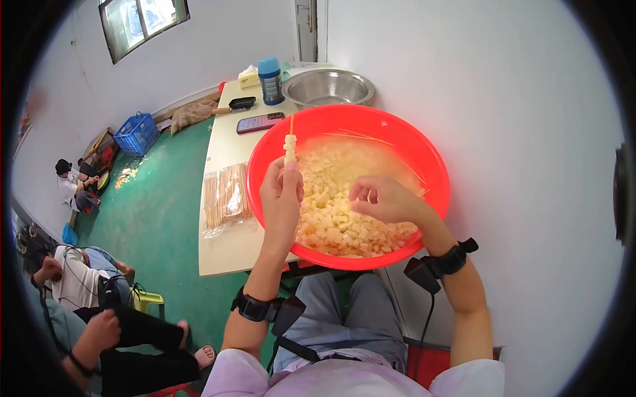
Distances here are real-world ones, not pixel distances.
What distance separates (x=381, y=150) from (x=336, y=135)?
11.9cm

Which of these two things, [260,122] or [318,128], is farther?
[260,122]

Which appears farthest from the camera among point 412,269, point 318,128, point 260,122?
point 260,122

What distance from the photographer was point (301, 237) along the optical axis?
1.126 feet

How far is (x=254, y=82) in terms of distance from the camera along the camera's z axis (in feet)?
2.73

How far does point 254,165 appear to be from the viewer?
370mm

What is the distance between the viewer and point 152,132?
1769 millimetres

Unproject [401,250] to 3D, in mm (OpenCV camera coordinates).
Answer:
(113, 82, 268)

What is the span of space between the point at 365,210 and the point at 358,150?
23.7 cm

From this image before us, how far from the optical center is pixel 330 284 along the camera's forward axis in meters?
0.64

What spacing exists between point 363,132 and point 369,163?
10.1 centimetres

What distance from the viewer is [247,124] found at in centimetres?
64.3

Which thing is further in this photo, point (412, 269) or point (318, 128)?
point (318, 128)

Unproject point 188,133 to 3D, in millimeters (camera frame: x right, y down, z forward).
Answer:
(-1588, -711, 1934)

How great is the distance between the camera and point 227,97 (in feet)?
2.66

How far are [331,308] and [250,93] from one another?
3.109ft

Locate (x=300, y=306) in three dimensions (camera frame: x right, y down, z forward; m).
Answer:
(-0.032, 0.162, 0.258)

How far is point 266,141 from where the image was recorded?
40.0 centimetres

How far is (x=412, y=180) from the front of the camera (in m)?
0.44

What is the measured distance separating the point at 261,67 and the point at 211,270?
0.67 metres

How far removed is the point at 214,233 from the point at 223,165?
21.5cm

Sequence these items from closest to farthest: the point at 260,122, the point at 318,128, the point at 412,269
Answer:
the point at 412,269 → the point at 318,128 → the point at 260,122
